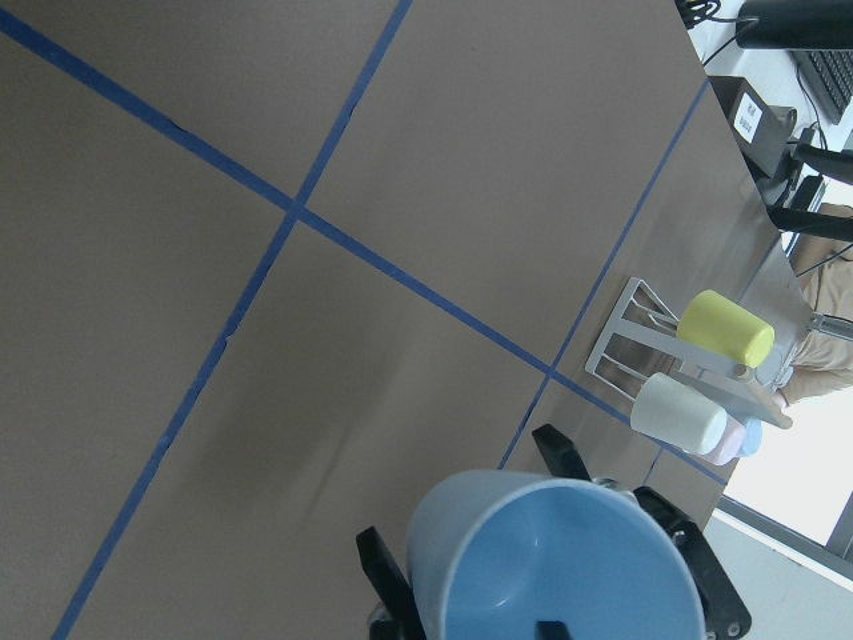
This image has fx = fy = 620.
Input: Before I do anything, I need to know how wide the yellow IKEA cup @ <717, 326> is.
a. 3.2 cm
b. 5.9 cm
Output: b
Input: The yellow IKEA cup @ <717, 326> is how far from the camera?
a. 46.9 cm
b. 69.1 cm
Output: b
